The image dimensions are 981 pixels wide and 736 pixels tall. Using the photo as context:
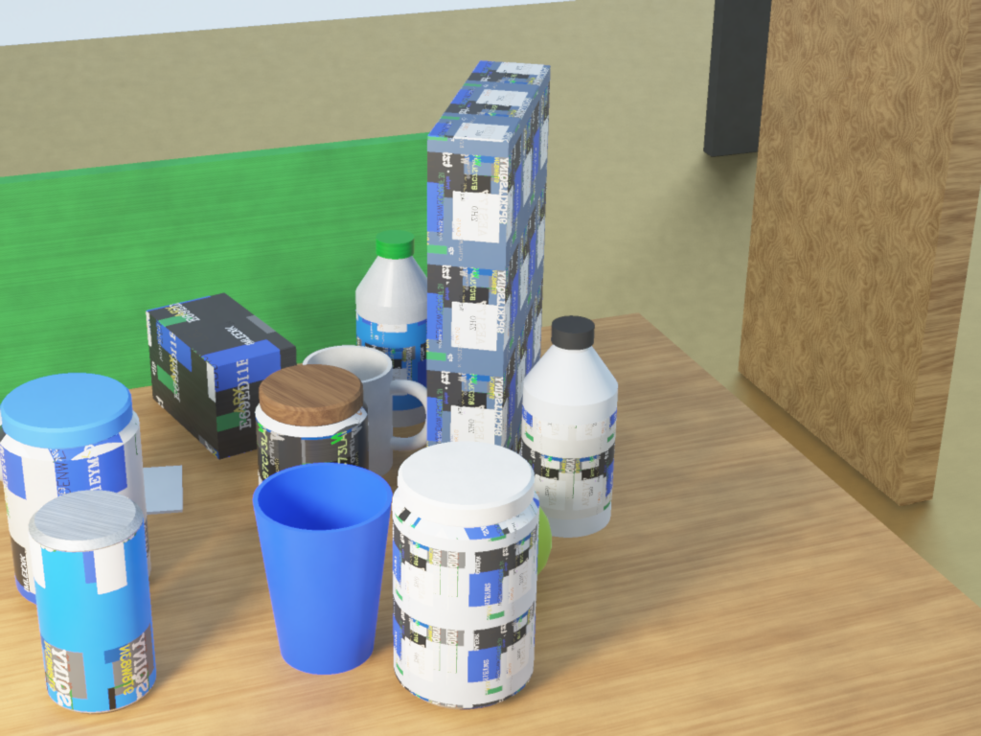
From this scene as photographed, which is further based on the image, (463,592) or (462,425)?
(462,425)

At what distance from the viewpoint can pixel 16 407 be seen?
1.07 m

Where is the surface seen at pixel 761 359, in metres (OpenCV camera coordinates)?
(0.523, -0.016, 3.260)

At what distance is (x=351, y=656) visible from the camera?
105.5cm

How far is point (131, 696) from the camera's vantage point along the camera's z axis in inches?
40.01

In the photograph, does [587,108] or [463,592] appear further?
[587,108]

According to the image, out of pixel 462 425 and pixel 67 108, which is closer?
pixel 462 425

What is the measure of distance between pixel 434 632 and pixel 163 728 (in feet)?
0.56

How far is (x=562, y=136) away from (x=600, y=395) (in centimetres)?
358.2

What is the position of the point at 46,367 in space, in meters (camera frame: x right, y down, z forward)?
(-0.433, 0.000, 1.647)

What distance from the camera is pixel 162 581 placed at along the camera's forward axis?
3.764ft

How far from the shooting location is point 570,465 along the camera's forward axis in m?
1.18

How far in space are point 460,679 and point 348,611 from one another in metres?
0.08

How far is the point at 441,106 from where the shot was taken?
4.92m

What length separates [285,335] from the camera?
5.677 feet

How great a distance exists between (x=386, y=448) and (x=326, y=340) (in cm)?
48.9

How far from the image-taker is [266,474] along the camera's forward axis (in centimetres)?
119.2
